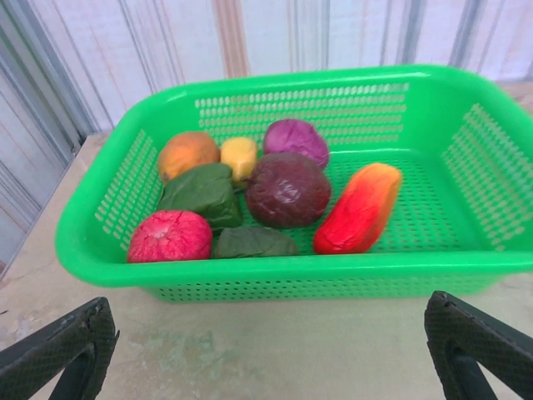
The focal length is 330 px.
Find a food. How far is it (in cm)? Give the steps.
Location: (354, 225)
Edges: (339, 199), (383, 228)
Apparent span = √((383 - 339)² + (228 - 199)²) = 53 px
True span ≈ 4.7 cm
Depth = focal length · true span / apparent span = 330 · 4.7 / 53 = 29.3 cm
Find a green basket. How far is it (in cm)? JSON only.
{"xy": [443, 124], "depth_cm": 35.7}
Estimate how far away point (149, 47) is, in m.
0.478
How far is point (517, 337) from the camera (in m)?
0.064
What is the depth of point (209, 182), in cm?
31.4
